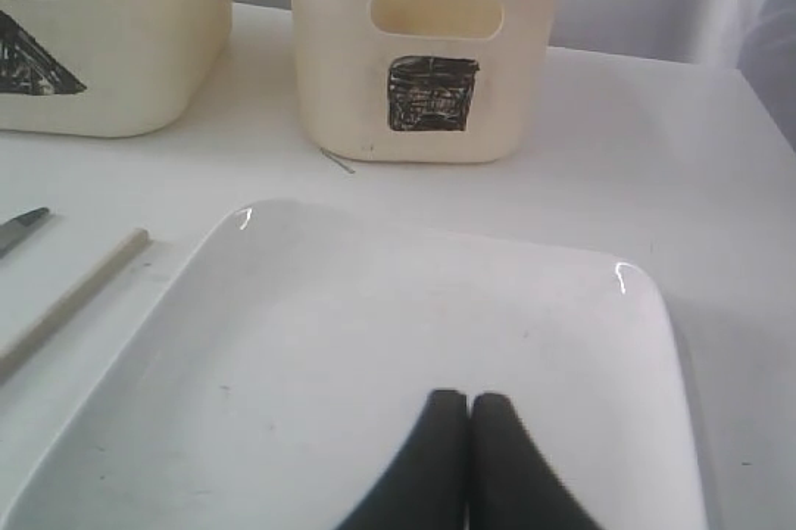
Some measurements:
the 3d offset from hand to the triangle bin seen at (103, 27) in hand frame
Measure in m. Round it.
Left: 0.21 m, up: 0.04 m, forward: 0.34 m.

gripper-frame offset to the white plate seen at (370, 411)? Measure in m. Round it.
Left: 0.04 m, down: 0.11 m, forward: 0.17 m.

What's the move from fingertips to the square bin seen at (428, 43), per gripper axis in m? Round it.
Left: 0.02 m, up: 0.03 m, forward: 0.35 m.

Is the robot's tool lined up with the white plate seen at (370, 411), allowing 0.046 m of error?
Nope.

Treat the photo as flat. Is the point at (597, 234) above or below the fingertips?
Above.

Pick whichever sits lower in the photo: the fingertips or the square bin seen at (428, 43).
The fingertips.

